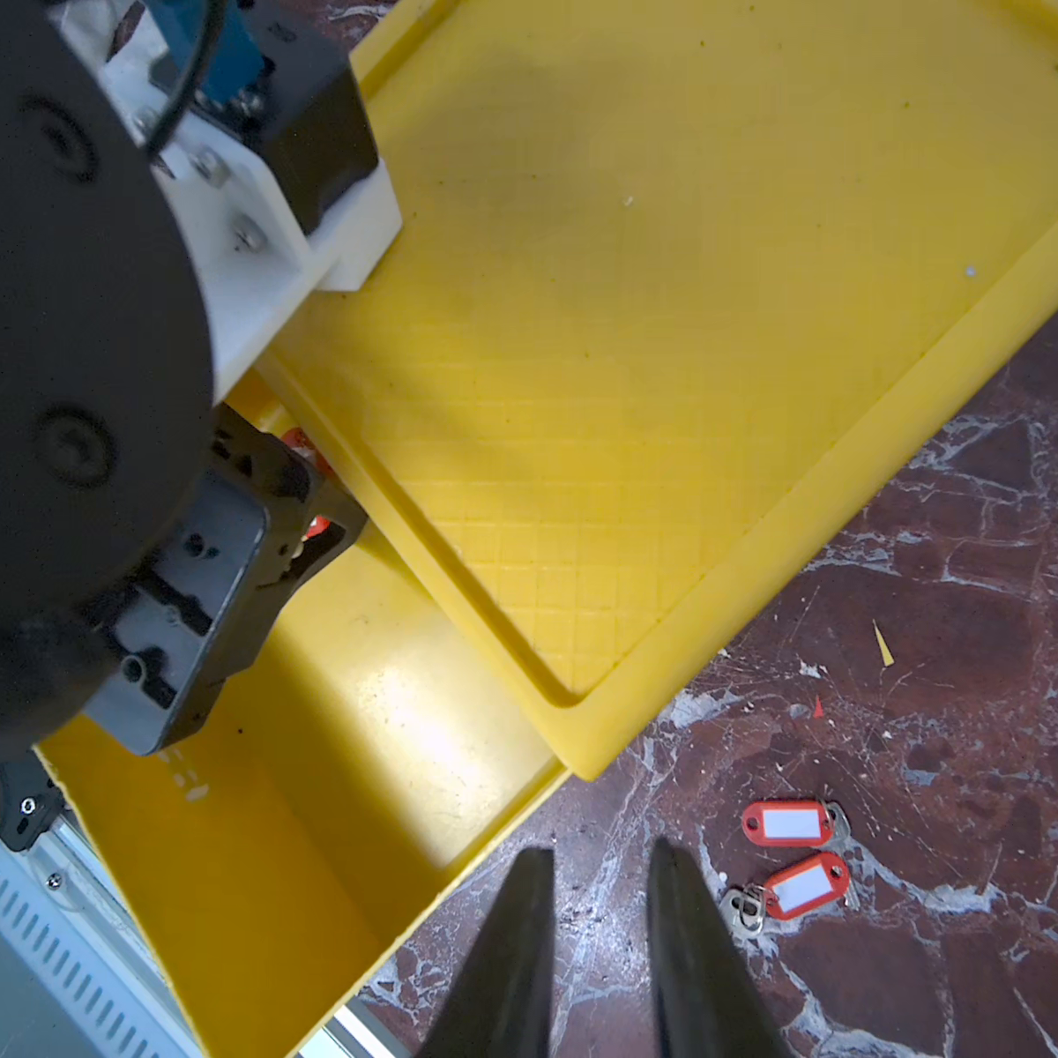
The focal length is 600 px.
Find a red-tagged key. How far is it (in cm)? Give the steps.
Location: (815, 883)
Opposite edges: (765, 906), (847, 867)
Size in the image = √((847 - 765)² + (906 - 867)²) = 91 px
Real size ≈ 5.0 cm
Depth = focal length · real size / size in the image = 600 · 5.0 / 91 = 33.0 cm
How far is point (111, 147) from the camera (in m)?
0.062
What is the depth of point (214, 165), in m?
0.117
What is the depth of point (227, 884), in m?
0.198
